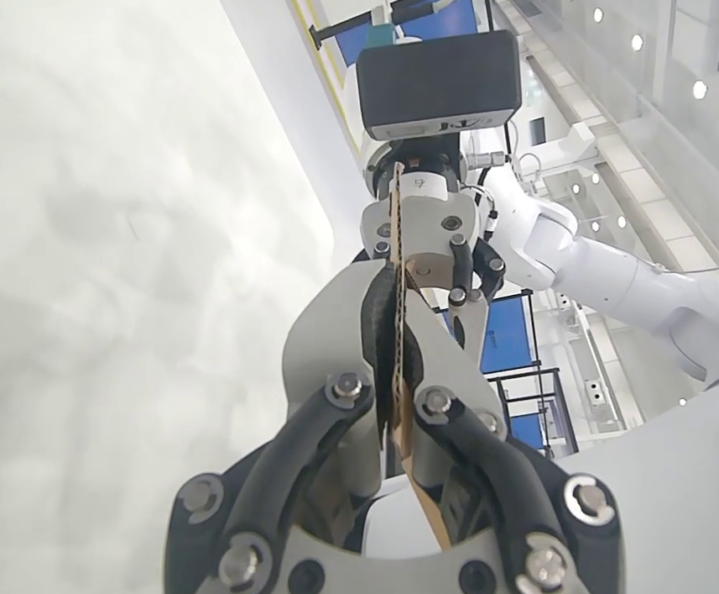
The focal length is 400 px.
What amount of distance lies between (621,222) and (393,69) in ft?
20.975

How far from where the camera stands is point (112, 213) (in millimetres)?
298

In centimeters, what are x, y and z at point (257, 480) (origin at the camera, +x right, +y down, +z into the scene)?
(-1.8, 3.2, 7.2)

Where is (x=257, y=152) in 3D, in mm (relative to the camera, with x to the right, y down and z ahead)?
(-128, -181, 515)

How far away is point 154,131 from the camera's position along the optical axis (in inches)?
13.94

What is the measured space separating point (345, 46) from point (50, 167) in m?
3.068

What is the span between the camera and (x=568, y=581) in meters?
0.053

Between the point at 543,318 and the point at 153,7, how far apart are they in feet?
19.195

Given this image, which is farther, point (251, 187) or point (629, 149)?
point (629, 149)

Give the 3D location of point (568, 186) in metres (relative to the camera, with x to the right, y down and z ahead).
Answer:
(3.296, -1.756, 6.024)

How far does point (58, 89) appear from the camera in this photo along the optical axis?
272mm

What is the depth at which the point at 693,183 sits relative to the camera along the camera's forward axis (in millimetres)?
4387

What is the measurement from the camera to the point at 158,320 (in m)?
0.319

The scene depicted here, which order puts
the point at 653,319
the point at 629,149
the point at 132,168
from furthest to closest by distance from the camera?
the point at 629,149 → the point at 653,319 → the point at 132,168

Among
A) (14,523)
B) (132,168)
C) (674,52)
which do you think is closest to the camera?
(14,523)

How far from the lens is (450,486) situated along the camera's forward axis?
3.31 inches

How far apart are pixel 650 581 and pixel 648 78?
6389 mm

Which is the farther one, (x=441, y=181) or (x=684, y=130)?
(x=684, y=130)

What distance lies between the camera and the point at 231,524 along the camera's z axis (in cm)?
6.5

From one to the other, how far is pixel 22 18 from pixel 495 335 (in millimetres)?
4710

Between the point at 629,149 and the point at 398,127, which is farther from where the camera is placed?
the point at 629,149

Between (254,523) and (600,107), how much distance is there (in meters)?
7.282

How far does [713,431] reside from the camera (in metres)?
0.354
